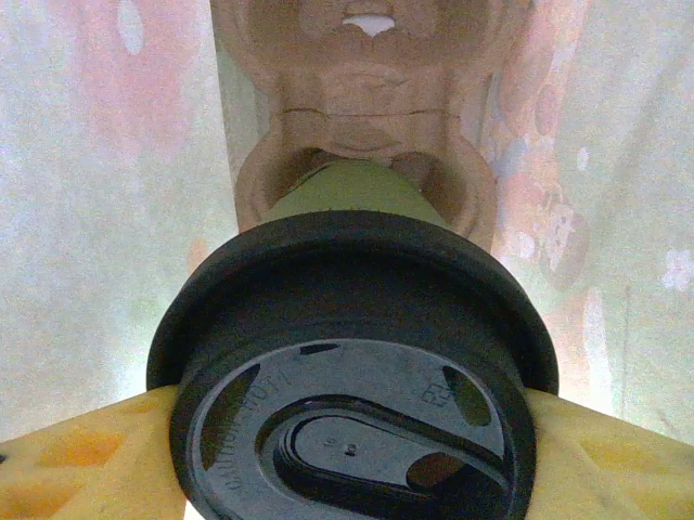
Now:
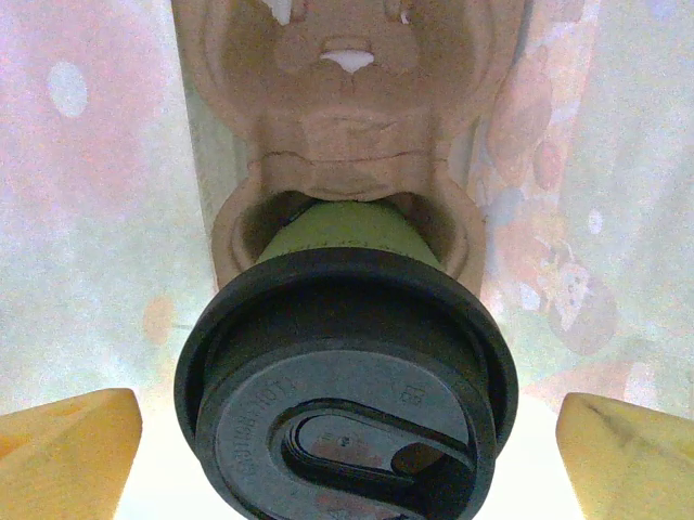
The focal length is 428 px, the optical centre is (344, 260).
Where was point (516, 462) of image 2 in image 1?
hidden
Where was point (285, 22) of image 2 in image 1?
out of view
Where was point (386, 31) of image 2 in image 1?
out of view
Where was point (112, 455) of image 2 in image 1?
on the gripper
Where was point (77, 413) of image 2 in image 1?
on the gripper
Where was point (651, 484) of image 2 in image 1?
on the gripper
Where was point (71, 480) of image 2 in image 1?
on the gripper
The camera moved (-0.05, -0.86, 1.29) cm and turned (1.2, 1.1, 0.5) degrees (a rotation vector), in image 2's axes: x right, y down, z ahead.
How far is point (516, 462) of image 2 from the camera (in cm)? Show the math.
In image 1: hidden, so can't triangulate
Estimated depth: about 29.1 cm
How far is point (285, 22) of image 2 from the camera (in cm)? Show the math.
In image 1: out of view, so can't triangulate
Estimated depth: about 15.9 cm
